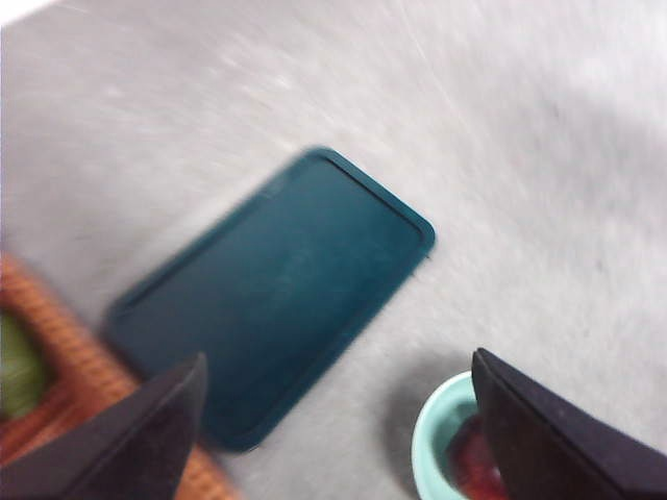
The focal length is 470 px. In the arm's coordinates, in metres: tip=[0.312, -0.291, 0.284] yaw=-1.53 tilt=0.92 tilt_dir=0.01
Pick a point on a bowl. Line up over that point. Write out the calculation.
Bowl: at (427, 438)
Going straight down, the gripper lands at: (331, 482)
Offset right in the picture ≈ 0.072 m
Offset up in the picture ≈ 0.030 m
Picture right, in the arm's axes = (cos(yaw), sin(yaw)) = (cos(-1.53), sin(-1.53)) = (0.041, -0.999)
Picture up, in the arm's axes = (-sin(yaw), cos(yaw)) = (0.999, 0.041)
Move = offset right · picture right + offset up · picture up = 0.072 · (0.041, -0.999) + 0.030 · (0.999, 0.041) = (0.033, -0.071) m
Target = tip + move = (0.312, -0.291) + (0.033, -0.071) = (0.345, -0.362) m
Length of the move = √(0.033² + (-0.071)²) = 0.078 m
Already lined up (within 0.02 m)? 0.078 ≥ 0.02, so no
